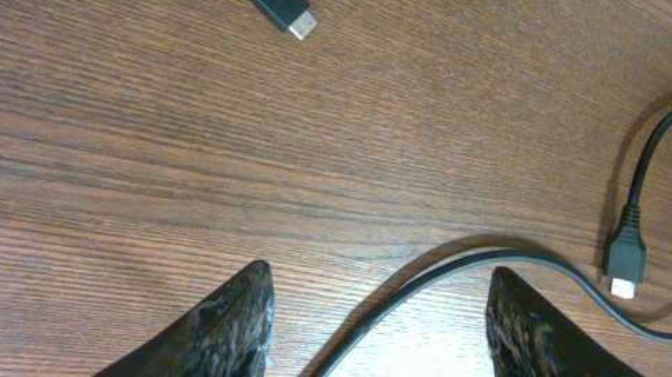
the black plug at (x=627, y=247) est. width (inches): 0.8
